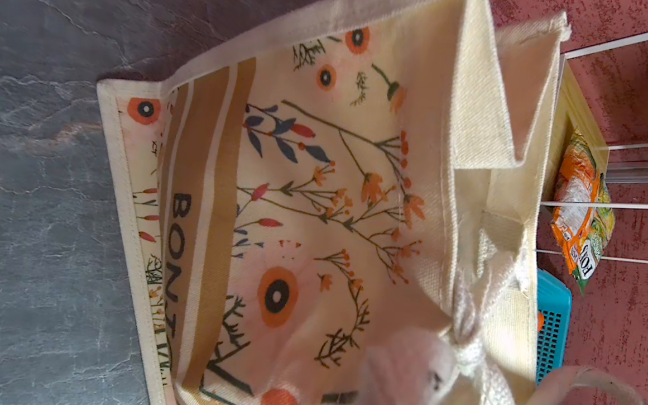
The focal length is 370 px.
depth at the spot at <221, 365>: 0.20 m
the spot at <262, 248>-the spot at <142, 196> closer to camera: The spot at <262, 248>
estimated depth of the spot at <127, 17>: 0.33 m
